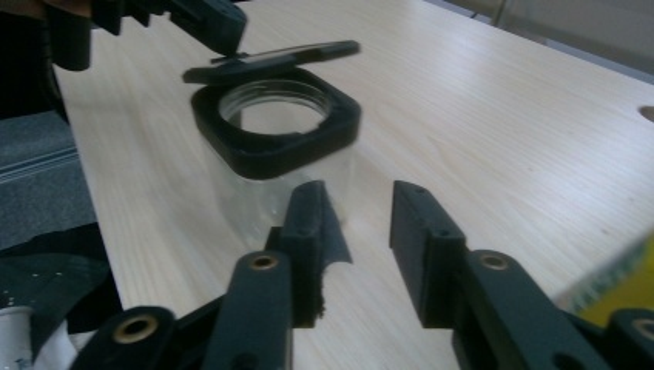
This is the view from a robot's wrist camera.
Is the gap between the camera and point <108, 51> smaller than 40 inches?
Yes.
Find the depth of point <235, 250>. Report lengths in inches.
8 inches.
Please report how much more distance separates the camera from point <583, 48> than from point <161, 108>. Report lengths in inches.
34 inches.
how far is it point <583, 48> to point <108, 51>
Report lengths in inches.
57 inches.
